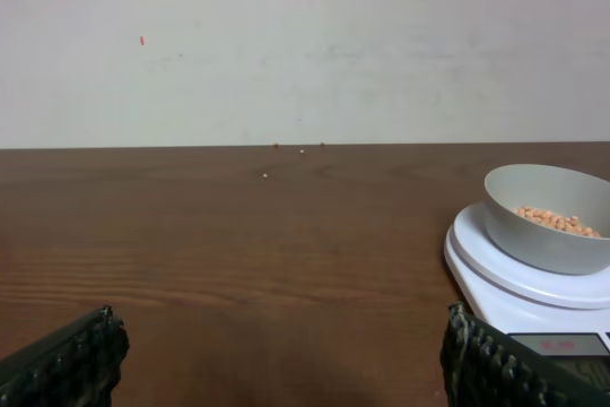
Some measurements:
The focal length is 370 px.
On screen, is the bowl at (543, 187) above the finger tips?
Yes.
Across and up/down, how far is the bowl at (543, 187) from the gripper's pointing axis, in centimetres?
To line the gripper up with the bowl at (543, 187) in its own frame, it should move 24.7 centimetres right and 6.6 centimetres down.
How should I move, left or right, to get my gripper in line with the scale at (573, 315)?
The answer is right.
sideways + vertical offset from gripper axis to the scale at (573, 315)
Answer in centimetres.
Move the gripper 21.4 centimetres right and 12.1 centimetres down.
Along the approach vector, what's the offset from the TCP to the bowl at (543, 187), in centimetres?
25.0 centimetres ahead.
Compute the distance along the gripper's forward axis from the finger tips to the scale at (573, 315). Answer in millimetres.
Approx. 136 millimetres.
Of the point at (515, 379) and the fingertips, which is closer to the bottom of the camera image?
The point at (515, 379) is closer to the bottom edge than the fingertips.
